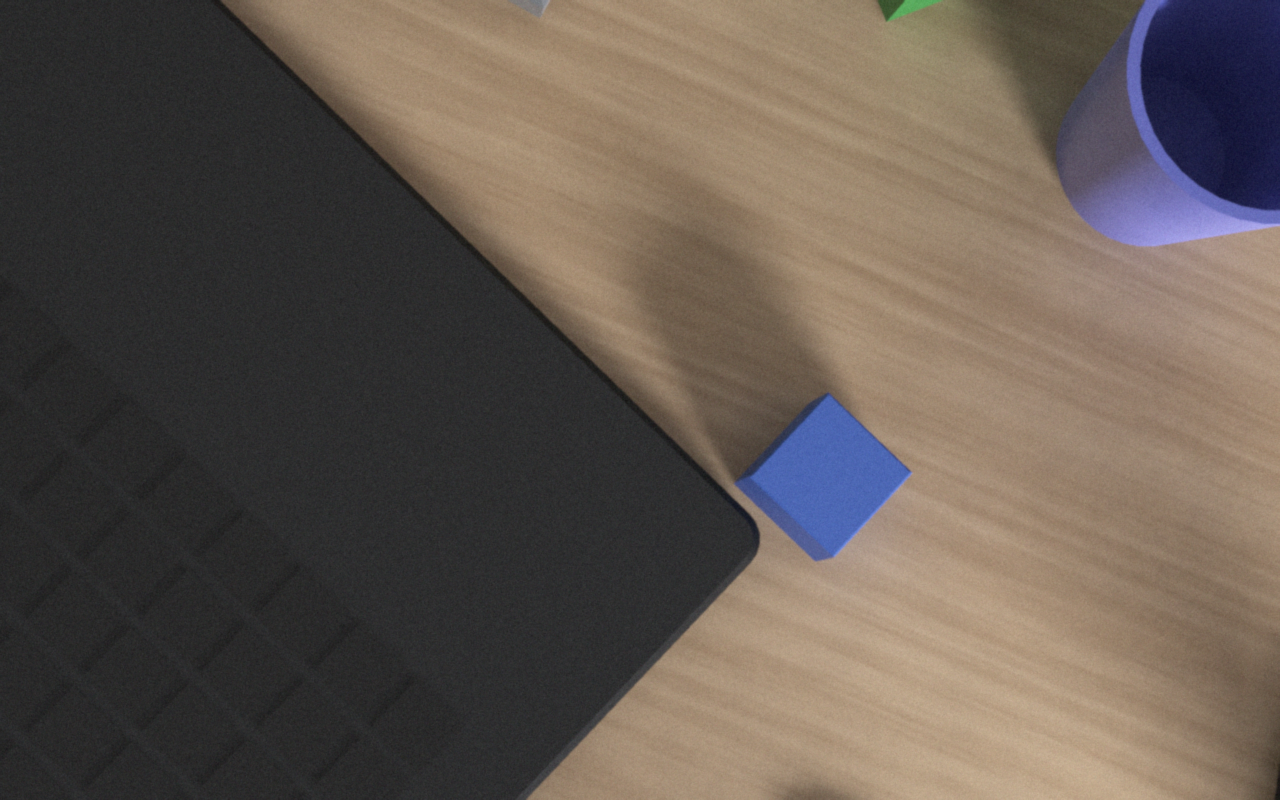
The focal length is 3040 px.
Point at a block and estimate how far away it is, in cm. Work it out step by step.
Location: (823, 478)
Edge pixels: (778, 525), (868, 431)
Span in the image = √((868 - 778)² + (525 - 431)²) = 130 px
Actual span ≈ 3.2 cm
Depth = focal length × actual span / span in the image = 3040 × 3.2 / 130 = 74.8 cm
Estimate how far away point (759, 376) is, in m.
0.754
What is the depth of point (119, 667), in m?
0.716
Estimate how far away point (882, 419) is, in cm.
75.6
